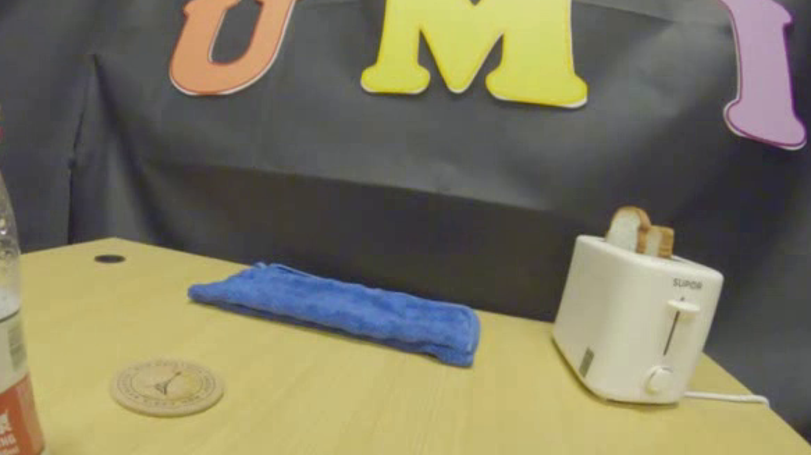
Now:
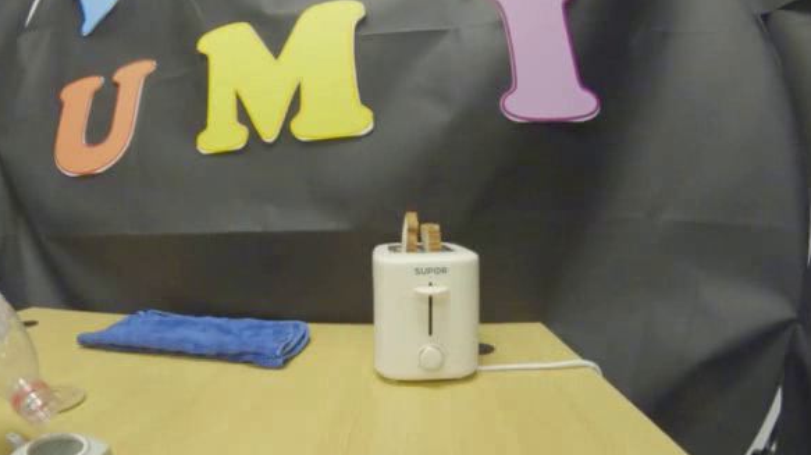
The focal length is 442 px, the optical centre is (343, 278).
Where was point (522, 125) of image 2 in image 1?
[738, 140]
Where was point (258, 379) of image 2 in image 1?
[444, 378]
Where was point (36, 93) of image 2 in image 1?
[153, 5]
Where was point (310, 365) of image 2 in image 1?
[497, 366]
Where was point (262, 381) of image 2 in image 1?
[451, 382]
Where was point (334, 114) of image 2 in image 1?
[541, 78]
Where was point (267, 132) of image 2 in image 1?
[456, 82]
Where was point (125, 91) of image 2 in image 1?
[270, 11]
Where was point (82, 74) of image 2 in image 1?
out of view
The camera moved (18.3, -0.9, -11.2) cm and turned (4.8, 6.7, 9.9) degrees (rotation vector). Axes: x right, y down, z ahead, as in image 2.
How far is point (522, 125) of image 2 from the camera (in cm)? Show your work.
Same point in image 1: (738, 140)
Lens distortion: too large to triangulate
Depth by eye ≈ 58.5 cm
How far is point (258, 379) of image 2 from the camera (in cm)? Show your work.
Same point in image 1: (444, 378)
Lens distortion: too large to triangulate
Depth by eye ≈ 52.7 cm
